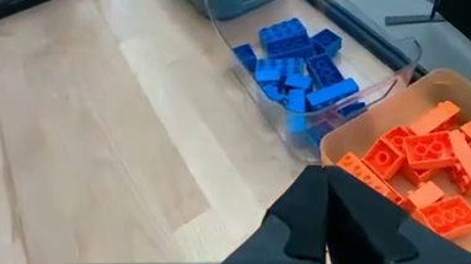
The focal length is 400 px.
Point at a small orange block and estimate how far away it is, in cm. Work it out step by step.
Location: (451, 216)
Edges: (444, 200), (457, 237)
Apparent span = sqrt((457 - 444)^2 + (237 - 200)^2) = 39 px
True span ≈ 3.6 cm
Depth = focal length * true span / apparent span = 400 * 3.6 / 39 = 36.9 cm
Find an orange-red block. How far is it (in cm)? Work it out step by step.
Location: (429, 152)
Edges: (407, 154), (450, 148)
Apparent span = sqrt((450 - 407)^2 + (154 - 148)^2) = 43 px
True span ≈ 4.7 cm
Depth = focal length * true span / apparent span = 400 * 4.7 / 43 = 43.7 cm
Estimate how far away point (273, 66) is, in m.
0.525
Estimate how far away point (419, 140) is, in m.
0.429
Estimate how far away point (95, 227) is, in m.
0.435
